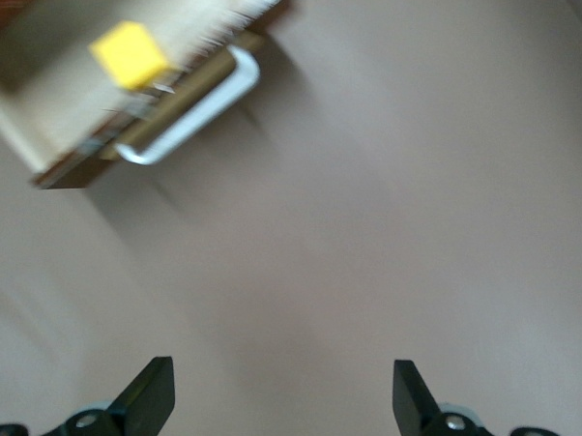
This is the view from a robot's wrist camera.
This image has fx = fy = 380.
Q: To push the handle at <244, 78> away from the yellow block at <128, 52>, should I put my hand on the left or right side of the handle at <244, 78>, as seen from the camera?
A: Left.
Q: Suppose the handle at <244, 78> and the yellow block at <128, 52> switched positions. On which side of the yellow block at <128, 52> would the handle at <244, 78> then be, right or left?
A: Left.
